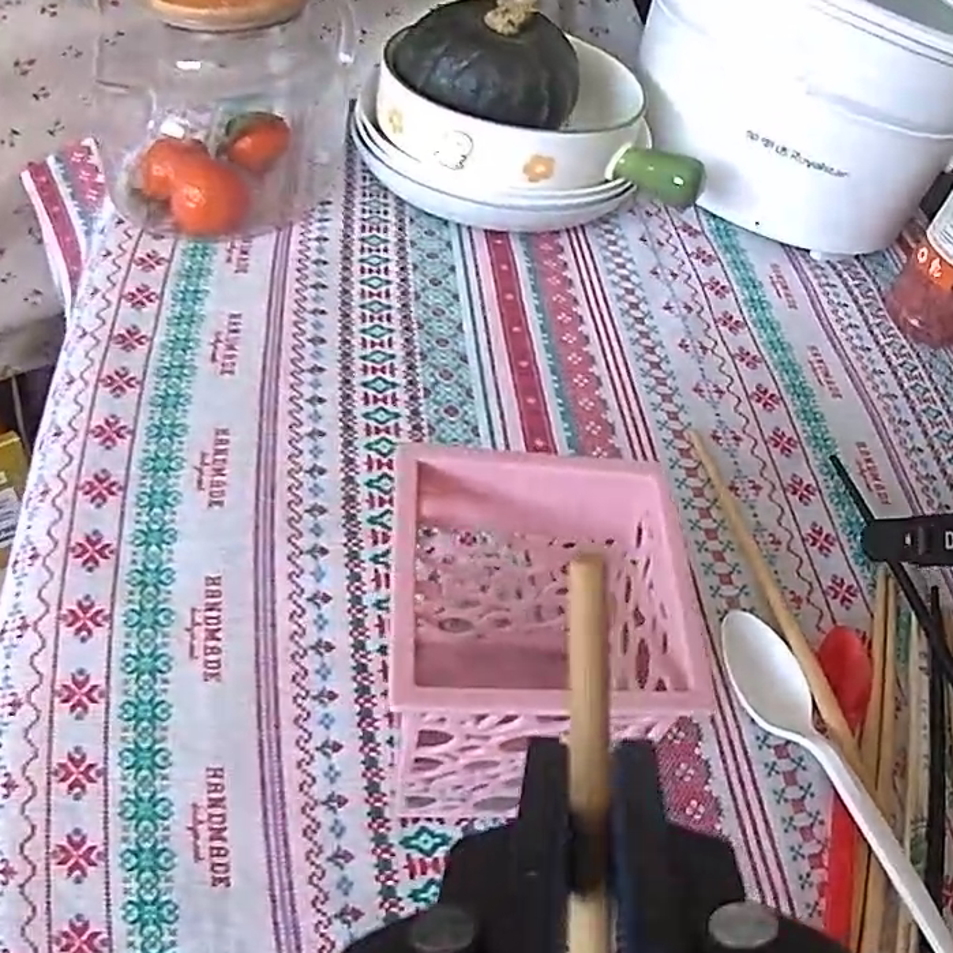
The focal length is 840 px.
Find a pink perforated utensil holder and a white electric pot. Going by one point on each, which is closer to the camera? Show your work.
Pink perforated utensil holder: at (484, 537), depth: about 24.9 cm
White electric pot: at (802, 63), depth: about 39.0 cm
Compare the depths: 24.9 < 39.0
Closer to the camera: pink perforated utensil holder
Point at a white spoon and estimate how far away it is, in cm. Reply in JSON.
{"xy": [764, 672], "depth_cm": 31.8}
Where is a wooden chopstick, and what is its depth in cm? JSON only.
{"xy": [591, 574], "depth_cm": 12.6}
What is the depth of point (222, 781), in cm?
24.8
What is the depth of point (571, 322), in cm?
41.2
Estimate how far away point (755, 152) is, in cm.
44.3
